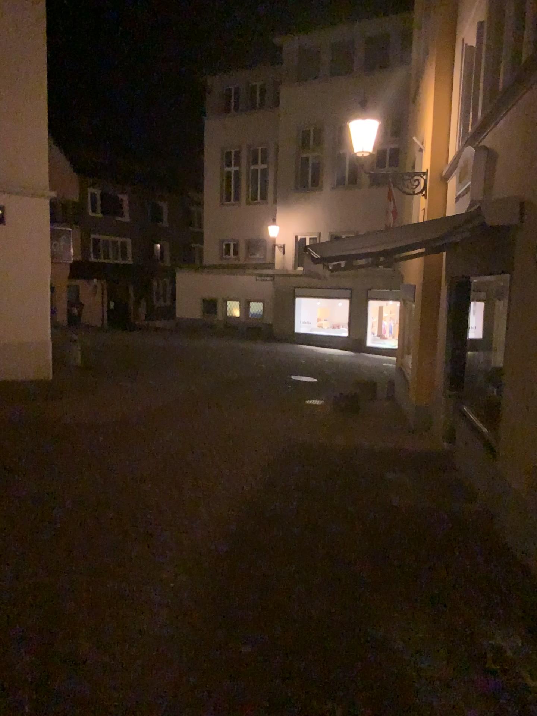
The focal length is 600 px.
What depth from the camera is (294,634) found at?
304 cm

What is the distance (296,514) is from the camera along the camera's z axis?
4875mm

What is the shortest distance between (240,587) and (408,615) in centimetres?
99

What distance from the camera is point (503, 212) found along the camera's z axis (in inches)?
180

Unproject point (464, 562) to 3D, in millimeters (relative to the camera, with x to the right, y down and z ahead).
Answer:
(1310, 1411, 3980)

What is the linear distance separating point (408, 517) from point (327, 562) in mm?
1124

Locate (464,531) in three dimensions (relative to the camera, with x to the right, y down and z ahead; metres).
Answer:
(1.49, 1.37, 4.53)

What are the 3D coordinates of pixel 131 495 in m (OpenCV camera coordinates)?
(-1.13, 1.20, 4.96)

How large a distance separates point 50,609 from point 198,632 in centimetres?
79

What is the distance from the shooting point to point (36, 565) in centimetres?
360

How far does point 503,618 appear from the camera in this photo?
324 centimetres

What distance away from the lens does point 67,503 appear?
182 inches

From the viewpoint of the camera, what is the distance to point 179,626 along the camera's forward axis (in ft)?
10.1

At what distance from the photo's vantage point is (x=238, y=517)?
15.7 ft

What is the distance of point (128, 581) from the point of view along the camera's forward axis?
11.5 ft
